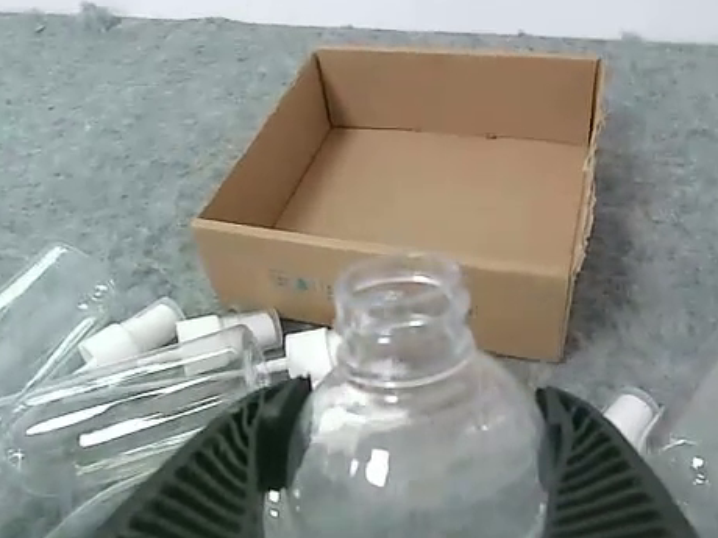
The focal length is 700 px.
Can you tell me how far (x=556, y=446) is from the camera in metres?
0.11

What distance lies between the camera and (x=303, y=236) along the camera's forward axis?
0.28 metres

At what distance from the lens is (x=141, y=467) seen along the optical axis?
0.28m

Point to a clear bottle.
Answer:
[400, 465]

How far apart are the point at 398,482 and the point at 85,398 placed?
23.2cm

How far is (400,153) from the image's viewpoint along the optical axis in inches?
15.39

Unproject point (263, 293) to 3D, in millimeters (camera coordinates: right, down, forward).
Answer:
(-41, 11, 308)

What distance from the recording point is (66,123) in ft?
1.54

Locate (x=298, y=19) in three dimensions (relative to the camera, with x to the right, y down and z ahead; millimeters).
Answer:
(-44, -185, 523)

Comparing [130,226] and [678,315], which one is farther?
[130,226]

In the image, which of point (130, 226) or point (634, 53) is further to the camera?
point (634, 53)

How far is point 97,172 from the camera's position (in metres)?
0.43

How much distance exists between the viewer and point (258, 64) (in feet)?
1.61

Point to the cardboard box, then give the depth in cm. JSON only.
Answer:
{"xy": [316, 269], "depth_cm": 28.3}

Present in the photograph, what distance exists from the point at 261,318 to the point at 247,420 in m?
0.19

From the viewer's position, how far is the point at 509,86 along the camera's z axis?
0.36 m

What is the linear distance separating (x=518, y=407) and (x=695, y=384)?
7.17 inches

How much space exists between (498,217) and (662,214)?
0.08 m
